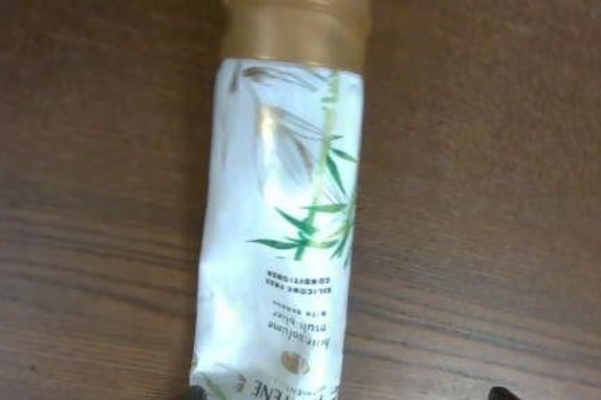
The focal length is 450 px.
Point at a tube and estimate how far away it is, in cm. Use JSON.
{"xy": [281, 201], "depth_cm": 14.3}
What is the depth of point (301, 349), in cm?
15.9
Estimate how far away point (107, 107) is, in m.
0.172
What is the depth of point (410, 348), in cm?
21.0
